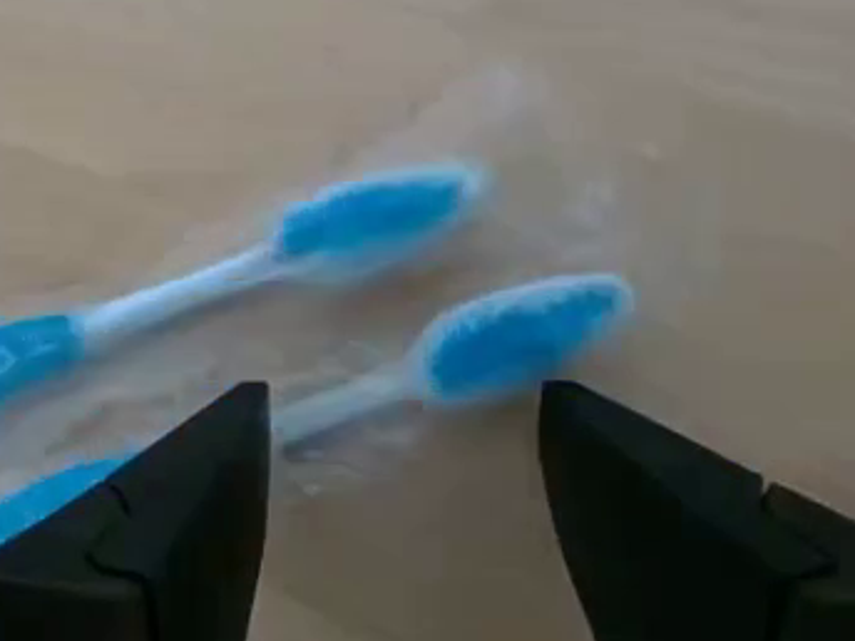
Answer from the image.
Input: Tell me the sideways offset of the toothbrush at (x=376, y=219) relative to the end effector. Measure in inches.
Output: 0.1 in left
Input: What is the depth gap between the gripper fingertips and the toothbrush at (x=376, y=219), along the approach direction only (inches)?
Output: 1.0 in
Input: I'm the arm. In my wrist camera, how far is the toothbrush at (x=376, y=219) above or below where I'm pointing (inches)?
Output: 0.7 in up
